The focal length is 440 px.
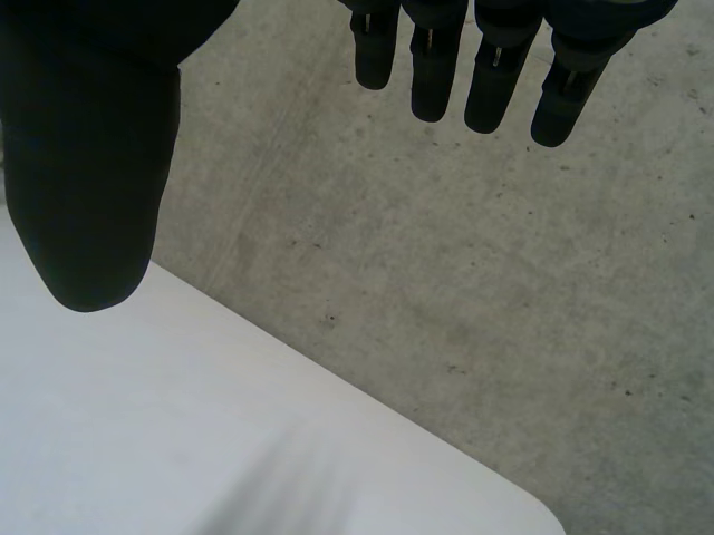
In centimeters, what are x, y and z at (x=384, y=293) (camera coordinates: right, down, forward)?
(4.9, 4.7, 68.9)

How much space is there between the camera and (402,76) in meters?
0.66

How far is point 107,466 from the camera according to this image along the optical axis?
33.0cm

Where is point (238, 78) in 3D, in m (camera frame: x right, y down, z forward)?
(-0.185, -0.298, 0.703)

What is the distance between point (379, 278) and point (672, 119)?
461 mm

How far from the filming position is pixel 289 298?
71.8 centimetres

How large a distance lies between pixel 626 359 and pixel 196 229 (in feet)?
2.28

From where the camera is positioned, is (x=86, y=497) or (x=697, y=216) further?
(x=697, y=216)

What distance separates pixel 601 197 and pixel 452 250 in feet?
0.72

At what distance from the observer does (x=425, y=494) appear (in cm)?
51.8

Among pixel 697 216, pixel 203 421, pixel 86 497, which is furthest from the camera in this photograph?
pixel 697 216

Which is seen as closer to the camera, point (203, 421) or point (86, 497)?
point (86, 497)

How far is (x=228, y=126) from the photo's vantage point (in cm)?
71.3

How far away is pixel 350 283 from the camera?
697 millimetres

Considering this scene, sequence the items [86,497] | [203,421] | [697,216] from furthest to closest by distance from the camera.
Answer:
[697,216] → [203,421] → [86,497]

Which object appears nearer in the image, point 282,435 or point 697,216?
point 282,435

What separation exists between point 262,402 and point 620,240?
21.06 inches

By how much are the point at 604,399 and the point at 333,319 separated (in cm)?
42.1

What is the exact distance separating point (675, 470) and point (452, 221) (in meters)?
0.48

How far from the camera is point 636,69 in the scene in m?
0.60

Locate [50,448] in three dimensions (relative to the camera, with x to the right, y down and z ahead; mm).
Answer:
(-222, 136, 320)

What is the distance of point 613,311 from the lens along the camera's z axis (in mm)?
629

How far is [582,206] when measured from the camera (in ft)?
2.05
